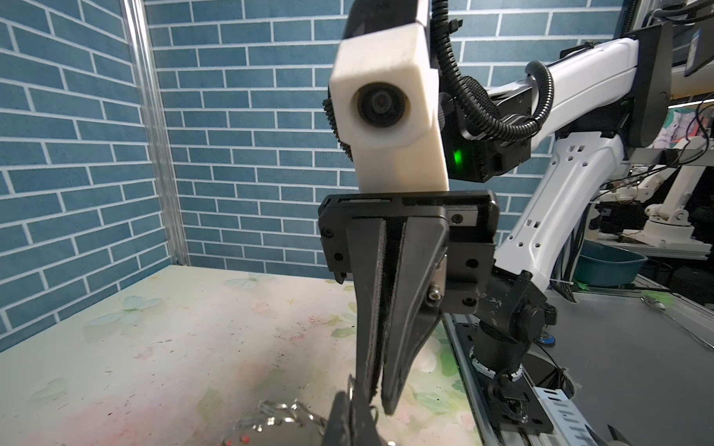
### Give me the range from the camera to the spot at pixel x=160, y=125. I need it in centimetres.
68.1 cm

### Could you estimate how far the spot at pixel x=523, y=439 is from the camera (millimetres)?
300 mm

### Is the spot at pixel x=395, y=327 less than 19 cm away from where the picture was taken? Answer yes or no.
yes

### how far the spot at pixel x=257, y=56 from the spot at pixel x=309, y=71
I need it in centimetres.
12.2 cm

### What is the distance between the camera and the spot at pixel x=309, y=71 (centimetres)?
61.9 cm

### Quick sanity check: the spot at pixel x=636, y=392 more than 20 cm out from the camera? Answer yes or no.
yes

